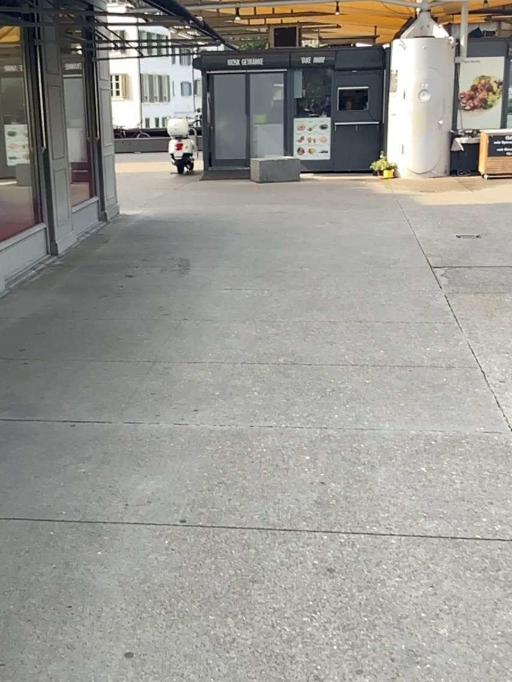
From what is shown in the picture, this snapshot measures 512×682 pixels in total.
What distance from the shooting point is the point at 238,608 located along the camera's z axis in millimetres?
2849

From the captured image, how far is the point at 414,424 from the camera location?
448 centimetres

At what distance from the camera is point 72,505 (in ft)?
11.7

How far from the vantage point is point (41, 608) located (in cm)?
283

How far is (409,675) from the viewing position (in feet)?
8.26

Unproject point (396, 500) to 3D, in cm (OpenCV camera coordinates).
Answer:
(53, 60, 363)

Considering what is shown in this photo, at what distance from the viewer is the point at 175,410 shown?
4.66m

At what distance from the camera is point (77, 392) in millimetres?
4944

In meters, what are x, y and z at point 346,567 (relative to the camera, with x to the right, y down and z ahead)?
(0.29, 0.74, 3.11)

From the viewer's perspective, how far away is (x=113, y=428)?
14.5ft

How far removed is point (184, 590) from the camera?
2.95 meters

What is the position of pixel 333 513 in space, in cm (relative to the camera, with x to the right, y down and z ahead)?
(28, 64, 352)
